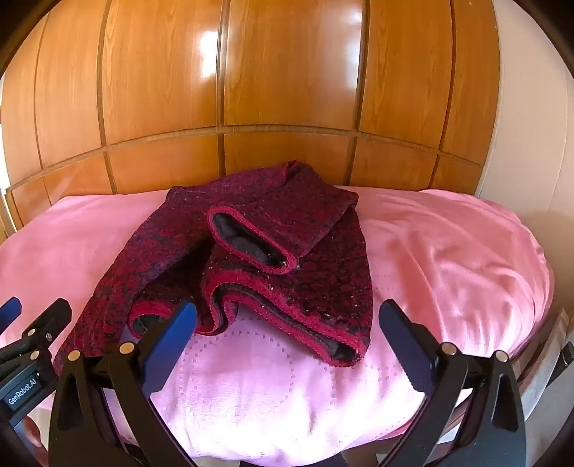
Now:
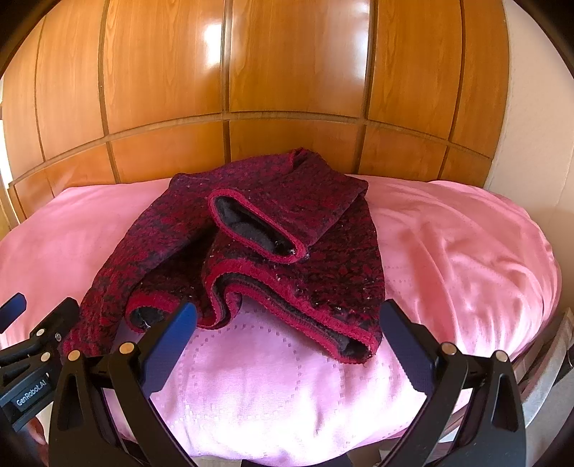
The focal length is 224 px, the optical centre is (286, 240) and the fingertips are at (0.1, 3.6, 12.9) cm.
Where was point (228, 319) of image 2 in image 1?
[225, 326]
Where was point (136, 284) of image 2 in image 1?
[139, 293]
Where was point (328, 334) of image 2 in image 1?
[318, 338]
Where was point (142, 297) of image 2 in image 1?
[144, 305]
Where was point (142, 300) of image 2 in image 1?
[145, 308]
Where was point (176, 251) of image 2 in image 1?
[175, 262]
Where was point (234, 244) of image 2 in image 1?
[231, 257]
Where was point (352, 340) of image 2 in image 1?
[341, 344]
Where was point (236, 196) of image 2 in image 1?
[232, 213]
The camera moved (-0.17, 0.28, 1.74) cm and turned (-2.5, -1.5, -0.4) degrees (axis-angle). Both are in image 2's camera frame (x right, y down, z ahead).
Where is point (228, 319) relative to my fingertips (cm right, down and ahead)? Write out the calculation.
Match in image 1: (225, 326)
Lens distortion: small
Corrected for the turn = (225, 326) rotated by (2.5, 1.5, 0.4) degrees = (232, 314)
Shift in y = 314 - 319 = -5 px, too small to triangulate
Estimated depth ~ 18.6 cm
Right of the camera ~ -5.2 cm
Down from the camera ~ 7.0 cm
Offset = (right, down, depth) - fingertips = (-5.2, 7.0, 18.6) - (0.1, 3.6, 12.9) = (-5.3, 3.4, 5.7) cm
Is that point where the fingertips would close? no
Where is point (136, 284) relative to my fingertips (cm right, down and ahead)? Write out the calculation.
Match in image 1: (139, 293)
Lens distortion: significant, but it mostly cancels in the depth
Corrected for the turn = (139, 293) rotated by (2.5, 1.5, 0.4) degrees = (148, 281)
Shift in x = 148 - 136 = 12 px
Pixels from centre = 148 - 286 = -138 px
Depth = (focal length * move right - pixels from centre * move ahead) / shift = (224 * (-0.17) - (-138) * 1.74) / 12 = (-38.08 - (-240.12)) / 12 = 202.04 / 12 = 16.8 cm
Right of the camera ~ -13.7 cm
Down from the camera ~ 4.0 cm
Offset = (right, down, depth) - fingertips = (-13.7, 4.0, 16.8) - (0.1, 3.6, 12.9) = (-13.8, 0.4, 3.9) cm
Is that point where the fingertips would close? no
